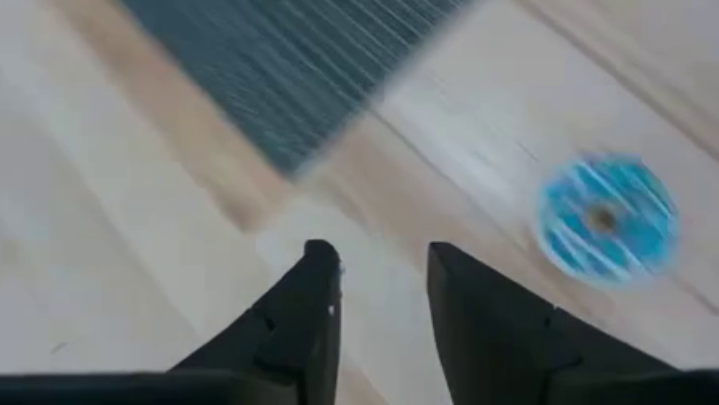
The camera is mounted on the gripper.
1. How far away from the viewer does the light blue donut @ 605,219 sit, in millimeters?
About 192 mm.
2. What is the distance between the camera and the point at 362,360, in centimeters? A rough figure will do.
About 21 cm.
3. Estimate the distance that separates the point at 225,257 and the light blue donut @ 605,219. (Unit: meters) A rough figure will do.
About 0.15 m.
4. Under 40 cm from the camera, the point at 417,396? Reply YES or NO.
YES.
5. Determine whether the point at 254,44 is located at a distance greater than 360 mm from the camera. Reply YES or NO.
NO.
